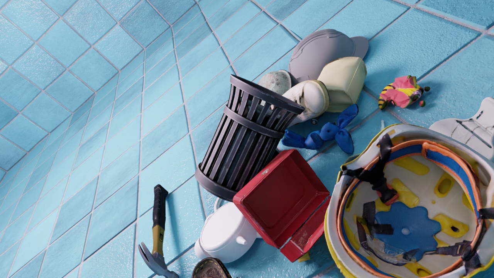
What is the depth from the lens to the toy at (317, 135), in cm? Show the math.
Opposite edges: (281, 141), (353, 141)
Actual size parallel to the image plane ≈ 15.8 cm
Size in pixels = 353 - 281 = 72 px
Focal length ≈ 350 px
Distance from the camera = focal length × actual size / size in pixels = 350 × 15.8 / 72 = 76.8 cm
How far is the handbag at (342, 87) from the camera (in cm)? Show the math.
Opposite edges: (340, 58), (340, 112)
Actual size parallel to the image plane ≈ 12.9 cm
Size in pixels = 112 - 58 = 54 px
Distance from the camera = focal length × actual size / size in pixels = 350 × 12.9 / 54 = 83.6 cm
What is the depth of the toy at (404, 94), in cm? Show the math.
Opposite edges: (378, 107), (415, 77)
Actual size parallel to the image plane ≈ 9.9 cm
Size in pixels = √((415 - 378)² + (107 - 77)²) = 48 px
Distance from the camera = focal length × actual size / size in pixels = 350 × 9.9 / 48 = 72.2 cm
